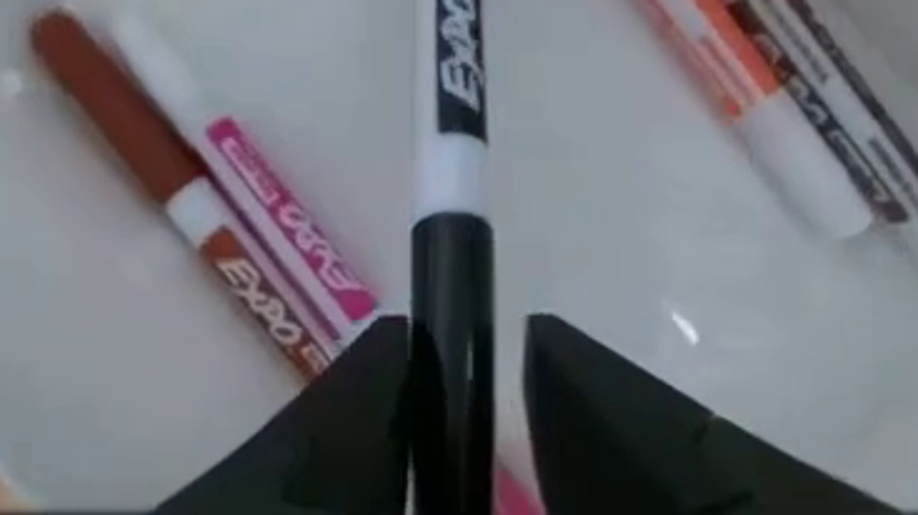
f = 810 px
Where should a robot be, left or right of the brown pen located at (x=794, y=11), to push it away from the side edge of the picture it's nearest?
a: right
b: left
a
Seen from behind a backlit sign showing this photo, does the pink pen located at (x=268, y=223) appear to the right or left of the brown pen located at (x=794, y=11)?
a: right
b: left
a
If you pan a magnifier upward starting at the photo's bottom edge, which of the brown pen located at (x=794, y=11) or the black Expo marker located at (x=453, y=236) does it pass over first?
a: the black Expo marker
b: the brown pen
a
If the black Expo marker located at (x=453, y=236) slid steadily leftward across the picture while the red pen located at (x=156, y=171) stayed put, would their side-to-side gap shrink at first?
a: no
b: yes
b
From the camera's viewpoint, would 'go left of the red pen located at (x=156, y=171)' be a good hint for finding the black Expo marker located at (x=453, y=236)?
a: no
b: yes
a
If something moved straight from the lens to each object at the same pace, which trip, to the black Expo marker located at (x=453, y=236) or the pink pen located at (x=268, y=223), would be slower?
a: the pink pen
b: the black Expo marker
a
